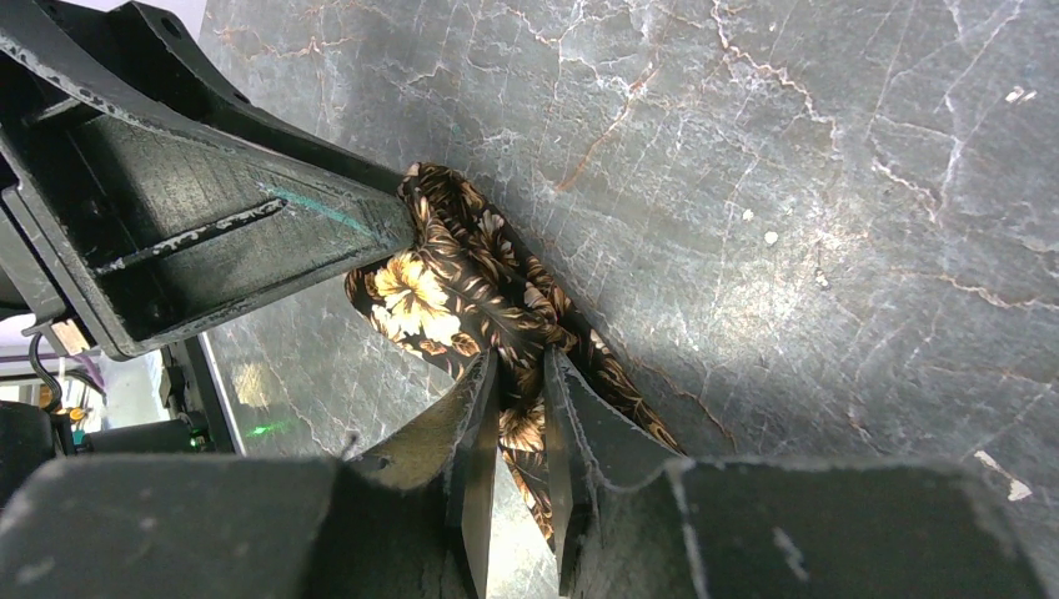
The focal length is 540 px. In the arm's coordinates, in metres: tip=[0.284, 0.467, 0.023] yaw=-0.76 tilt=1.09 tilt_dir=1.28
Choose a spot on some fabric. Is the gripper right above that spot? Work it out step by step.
Fabric: pixel (465, 296)
Going straight down, the gripper lands at: (552, 358)
Error right in the image: about -0.006 m
Error up in the image: about 0.018 m
Image right, in the arm's axes = (cos(yaw), sin(yaw)) = (cos(-0.76), sin(-0.76)) = (0.725, -0.689)
Image up, in the arm's axes = (-sin(yaw), cos(yaw)) = (0.689, 0.725)
Move = error right * image right + error up * image up = -0.006 * (0.725, -0.689) + 0.018 * (0.689, 0.725) = (0.008, 0.017) m
New position = tip + move = (0.284, 0.467) + (0.008, 0.017) = (0.292, 0.484) m
Distance to move = sqrt(0.008^2 + 0.017^2) = 0.019 m
Lined up (within 0.02 m)? 0.019 < 0.02, so yes
